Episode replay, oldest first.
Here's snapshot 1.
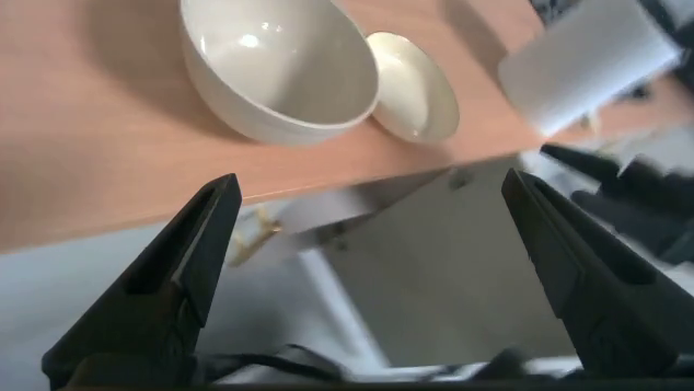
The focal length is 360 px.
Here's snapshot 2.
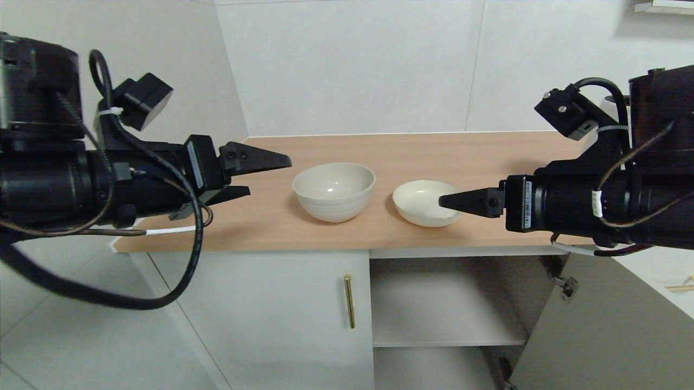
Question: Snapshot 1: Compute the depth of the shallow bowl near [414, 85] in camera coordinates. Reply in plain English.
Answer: Approximately 16.7 inches.

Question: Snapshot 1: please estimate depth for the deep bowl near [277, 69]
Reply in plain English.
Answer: That's 11.4 inches.

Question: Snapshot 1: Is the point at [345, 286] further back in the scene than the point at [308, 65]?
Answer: yes

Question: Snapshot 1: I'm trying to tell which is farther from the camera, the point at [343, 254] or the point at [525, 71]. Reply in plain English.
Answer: Looks like the point at [343, 254].

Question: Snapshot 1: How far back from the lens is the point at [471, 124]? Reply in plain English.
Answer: Somewhere near 18.4 inches.

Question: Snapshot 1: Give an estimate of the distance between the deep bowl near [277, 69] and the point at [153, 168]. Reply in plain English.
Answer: Just about 5.2 inches.

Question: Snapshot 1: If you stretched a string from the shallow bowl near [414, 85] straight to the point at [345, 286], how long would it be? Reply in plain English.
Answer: Looks like 27.5 inches.

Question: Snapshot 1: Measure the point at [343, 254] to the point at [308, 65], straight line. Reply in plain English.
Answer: approx 28.2 inches

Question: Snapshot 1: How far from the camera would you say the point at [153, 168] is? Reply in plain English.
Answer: 8.1 inches or so.

